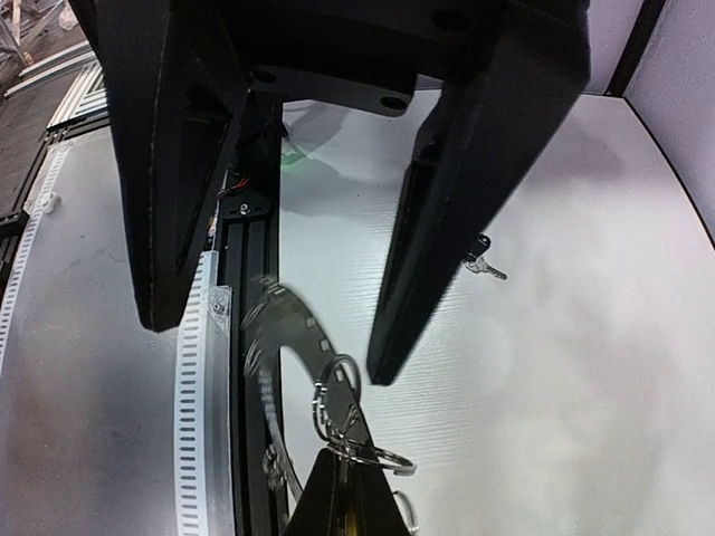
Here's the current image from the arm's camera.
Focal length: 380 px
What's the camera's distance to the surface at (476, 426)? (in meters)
0.362 meters.
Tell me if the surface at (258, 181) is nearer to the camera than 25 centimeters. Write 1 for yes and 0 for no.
0
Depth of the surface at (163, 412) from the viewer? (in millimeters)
I'd say 383 millimeters.
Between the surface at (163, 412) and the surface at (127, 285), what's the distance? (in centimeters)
The distance is about 18.7 centimeters.
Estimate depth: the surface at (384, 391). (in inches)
About 15.2 inches from the camera.
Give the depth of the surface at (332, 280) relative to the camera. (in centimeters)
Roughly 45.1 centimeters from the viewpoint.
